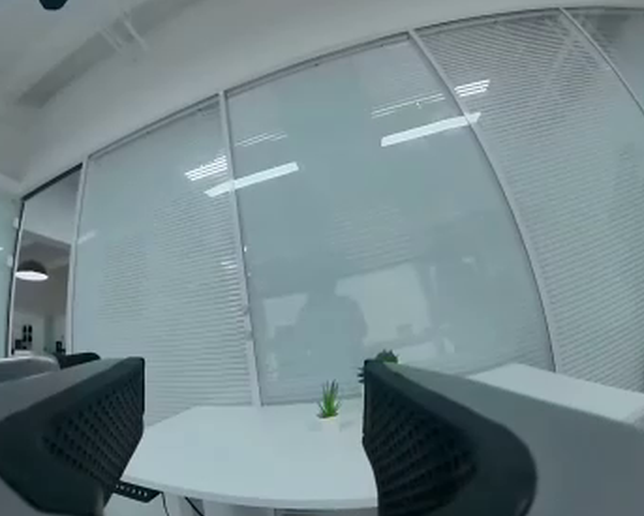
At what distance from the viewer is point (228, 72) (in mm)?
1330

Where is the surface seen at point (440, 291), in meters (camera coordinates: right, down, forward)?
(0.414, 0.120, 1.007)

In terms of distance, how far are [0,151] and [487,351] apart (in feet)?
11.357

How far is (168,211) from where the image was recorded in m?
1.216

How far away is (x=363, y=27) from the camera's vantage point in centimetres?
126.9

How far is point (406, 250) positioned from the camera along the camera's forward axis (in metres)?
1.048

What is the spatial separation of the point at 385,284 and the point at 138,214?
121.6 cm

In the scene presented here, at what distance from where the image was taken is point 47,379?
1.91 inches

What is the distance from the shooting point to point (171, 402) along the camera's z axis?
102.3 cm

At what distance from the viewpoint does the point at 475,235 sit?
102.0cm

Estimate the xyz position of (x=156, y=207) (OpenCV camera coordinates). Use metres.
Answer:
(-0.812, -0.245, 1.232)

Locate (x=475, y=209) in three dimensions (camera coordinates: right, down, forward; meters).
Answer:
(0.576, -0.168, 1.035)

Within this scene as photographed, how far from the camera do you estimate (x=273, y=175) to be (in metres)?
1.179

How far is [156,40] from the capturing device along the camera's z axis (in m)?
1.532

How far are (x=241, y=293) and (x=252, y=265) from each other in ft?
0.397

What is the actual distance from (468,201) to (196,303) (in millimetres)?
1140

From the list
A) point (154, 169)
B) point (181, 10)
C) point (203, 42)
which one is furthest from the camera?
point (181, 10)

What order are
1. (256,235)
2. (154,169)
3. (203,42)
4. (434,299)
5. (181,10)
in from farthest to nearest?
(181,10) → (203,42) → (154,169) → (256,235) → (434,299)

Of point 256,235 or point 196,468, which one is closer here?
point 196,468

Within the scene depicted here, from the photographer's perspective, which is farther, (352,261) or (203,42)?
(203,42)

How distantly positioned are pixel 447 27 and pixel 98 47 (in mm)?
2619

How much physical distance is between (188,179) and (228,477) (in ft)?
4.021
